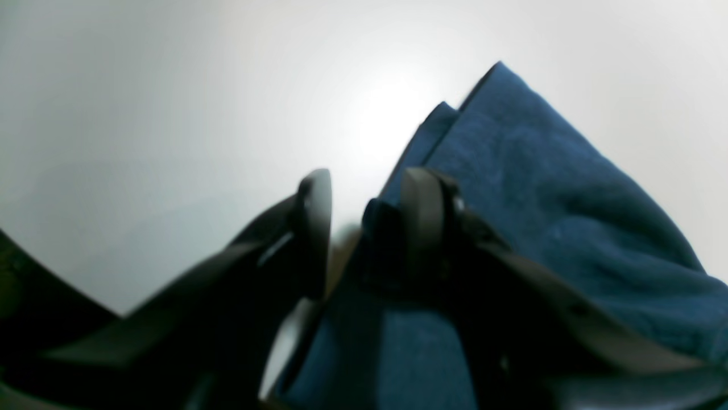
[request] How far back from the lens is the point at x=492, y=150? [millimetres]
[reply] 155 millimetres.
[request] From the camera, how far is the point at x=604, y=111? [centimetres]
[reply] 19 centimetres.
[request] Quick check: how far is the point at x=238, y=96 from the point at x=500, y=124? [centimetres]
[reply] 13 centimetres.
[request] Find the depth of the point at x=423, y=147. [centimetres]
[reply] 15 centimetres.
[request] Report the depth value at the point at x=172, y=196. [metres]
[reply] 0.13 metres.
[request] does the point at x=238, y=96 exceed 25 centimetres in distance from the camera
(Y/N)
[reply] N.
